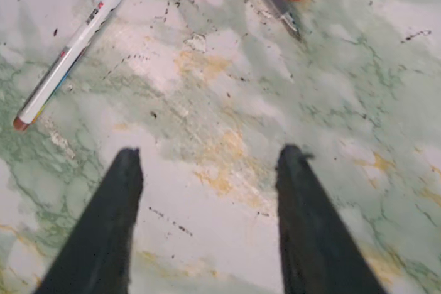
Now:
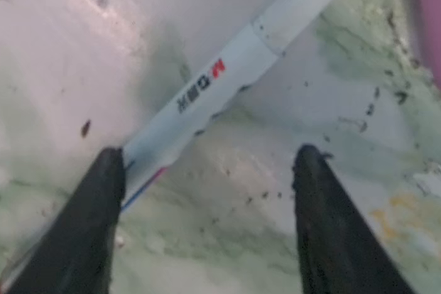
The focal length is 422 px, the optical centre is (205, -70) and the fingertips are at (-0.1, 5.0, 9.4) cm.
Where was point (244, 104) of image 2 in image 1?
[117, 14]
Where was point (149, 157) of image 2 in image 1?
[80, 43]
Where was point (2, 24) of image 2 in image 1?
out of view
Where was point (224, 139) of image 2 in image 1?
[110, 31]
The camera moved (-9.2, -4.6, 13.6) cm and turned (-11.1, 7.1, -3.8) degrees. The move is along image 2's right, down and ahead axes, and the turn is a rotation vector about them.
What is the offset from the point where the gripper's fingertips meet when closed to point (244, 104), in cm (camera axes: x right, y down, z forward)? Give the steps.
Same point in image 1: (117, 14)
Lens distortion: small
Without the rotation = (117, 14) rotated by (11.1, -7.1, 3.8) degrees = (60, -75)
Parallax in x = 60 - 244 = -184 px
Pixels from centre = 60 - 205 = -145 px
Depth = (focal length × move right - pixels from centre × move ahead) / parallax = (422 × (-9.2) - (-145) × 13.6) / (-184) = (-3882.4 - (-1972)) / (-184) = -1910.4 / (-184) = 10.4 cm
Right of the camera ≈ 1.0 cm
Down from the camera ≈ 4.0 cm
From the fingertips = (right, down, depth) - fingertips = (1.0, 4.0, 10.4) - (-0.1, 5.0, 9.4) = (1.1, -1.0, 1.0) cm
Between the fingers? maybe
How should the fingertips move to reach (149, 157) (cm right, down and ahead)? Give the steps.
Same point in image 1: (80, 43)
Lens distortion: small
Without the rotation = (80, 43) rotated by (11.1, -7.1, 3.8) degrees = (21, -48)
Parallax in y = -48 - 157 = -205 px
Pixels from centre = -48 - (-70) = 22 px
Depth = (focal length × move down - pixels from centre × move ahead) / parallax = (422 × (-4.6) - 22 × 13.6) / (-205) = (-1941.2 - 299.2) / (-205) = -2240.4 / (-205) = 10.9 cm
Right of the camera ≈ -1.5 cm
Down from the camera ≈ 5.5 cm
From the fingertips = (right, down, depth) - fingertips = (-1.5, 5.5, 10.9) - (-0.1, 5.0, 9.4) = (-1.4, 0.5, 1.5) cm
Between the fingers? maybe
